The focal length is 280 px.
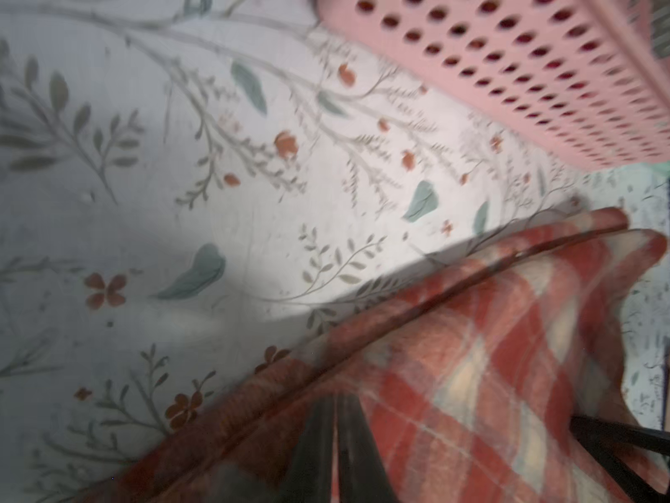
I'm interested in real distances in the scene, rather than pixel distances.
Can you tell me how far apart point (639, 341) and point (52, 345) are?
21.69 inches

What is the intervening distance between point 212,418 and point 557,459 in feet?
0.884

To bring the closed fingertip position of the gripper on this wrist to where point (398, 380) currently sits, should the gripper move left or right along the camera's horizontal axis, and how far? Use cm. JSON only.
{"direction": "right", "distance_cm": 2.8}

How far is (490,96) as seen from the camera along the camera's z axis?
183mm

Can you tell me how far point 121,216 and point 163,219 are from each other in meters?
0.013

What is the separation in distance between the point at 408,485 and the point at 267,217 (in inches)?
5.34

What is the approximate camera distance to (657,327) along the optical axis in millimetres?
398

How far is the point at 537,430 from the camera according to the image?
0.210 meters

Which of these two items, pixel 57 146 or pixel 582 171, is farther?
pixel 582 171

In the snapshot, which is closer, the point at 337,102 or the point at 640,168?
the point at 337,102

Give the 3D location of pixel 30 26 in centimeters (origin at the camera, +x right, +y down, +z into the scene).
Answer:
(-9.6, -6.7, 8.7)

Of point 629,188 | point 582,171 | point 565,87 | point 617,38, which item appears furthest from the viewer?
point 629,188

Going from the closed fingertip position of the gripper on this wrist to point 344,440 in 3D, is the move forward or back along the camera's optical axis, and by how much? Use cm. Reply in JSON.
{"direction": "back", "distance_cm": 2.1}

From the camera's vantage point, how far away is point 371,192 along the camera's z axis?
0.154m

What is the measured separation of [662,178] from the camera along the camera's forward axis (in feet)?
1.434

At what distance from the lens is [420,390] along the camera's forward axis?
0.129 meters

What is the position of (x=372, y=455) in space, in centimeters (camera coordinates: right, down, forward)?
(0.9, 4.6, 6.8)

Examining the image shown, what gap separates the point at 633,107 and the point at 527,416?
0.671ft

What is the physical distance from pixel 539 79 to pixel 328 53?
12.3cm

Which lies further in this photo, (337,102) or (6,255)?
(337,102)

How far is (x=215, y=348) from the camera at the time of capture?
0.112 meters

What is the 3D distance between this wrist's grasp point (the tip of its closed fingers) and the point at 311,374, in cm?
2.7

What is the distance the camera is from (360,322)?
0.139 metres

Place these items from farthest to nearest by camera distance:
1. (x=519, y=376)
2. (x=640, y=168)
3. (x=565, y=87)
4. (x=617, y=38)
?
1. (x=640, y=168)
2. (x=519, y=376)
3. (x=565, y=87)
4. (x=617, y=38)

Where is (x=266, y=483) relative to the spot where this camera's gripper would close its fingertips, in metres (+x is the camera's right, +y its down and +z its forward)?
(-0.020, 0.017, -0.008)

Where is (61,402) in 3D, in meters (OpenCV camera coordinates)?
(-0.087, 0.045, 0.088)

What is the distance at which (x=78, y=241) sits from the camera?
0.301 feet
